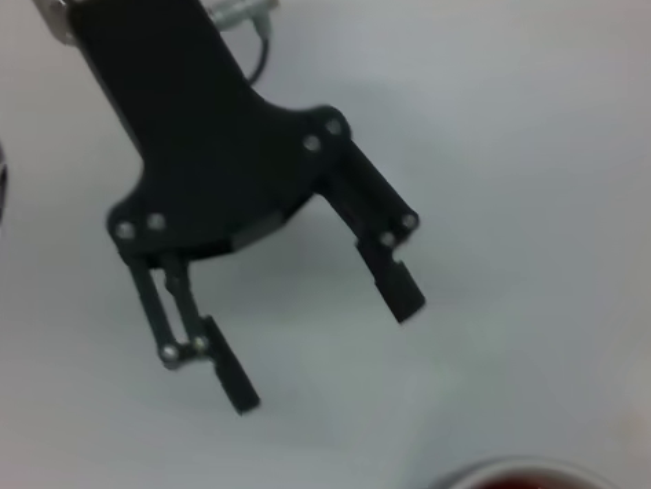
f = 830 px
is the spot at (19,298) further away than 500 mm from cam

No.

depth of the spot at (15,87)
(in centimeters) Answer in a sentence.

From the viewpoint of this photo, the spot at (15,87) is 42.0 cm away.

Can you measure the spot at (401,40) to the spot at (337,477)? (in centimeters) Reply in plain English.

Straight-line distance, the spot at (401,40) to the spot at (337,477): 21.4 cm.

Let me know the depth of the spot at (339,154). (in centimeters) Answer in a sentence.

The spot at (339,154) is at a depth of 28.0 cm.

